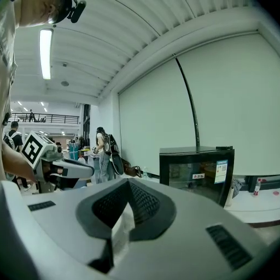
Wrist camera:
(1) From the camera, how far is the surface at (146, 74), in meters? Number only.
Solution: 1.515
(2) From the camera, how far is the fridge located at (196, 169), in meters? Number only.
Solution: 0.327
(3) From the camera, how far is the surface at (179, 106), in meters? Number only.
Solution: 1.152
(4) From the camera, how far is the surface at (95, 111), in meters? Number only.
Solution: 3.012
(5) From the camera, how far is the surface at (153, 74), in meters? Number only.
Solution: 1.396
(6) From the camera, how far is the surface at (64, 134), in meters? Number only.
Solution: 4.978
